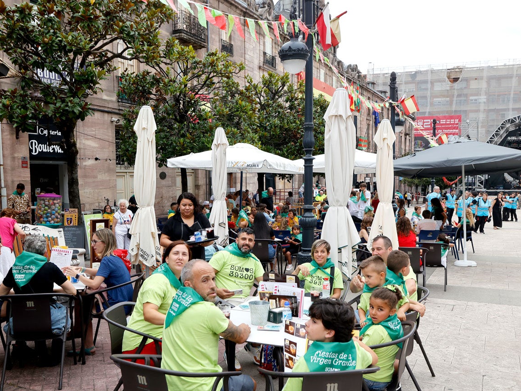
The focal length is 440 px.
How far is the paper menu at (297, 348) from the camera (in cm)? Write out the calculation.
Edge pixels: (290, 319), (290, 371)
Real size ≈ 36.3 cm
Apparent size = 371 - 319 = 52 px
Depth = focal length × real size / apparent size = 440 × 36.3 / 52 = 307.2 cm
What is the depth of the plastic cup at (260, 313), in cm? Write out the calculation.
Edge pixels: (259, 300), (259, 325)
Real size ≈ 21.2 cm
Apparent size = 325 - 300 = 25 px
Depth = focal length × real size / apparent size = 440 × 21.2 / 25 = 373.1 cm
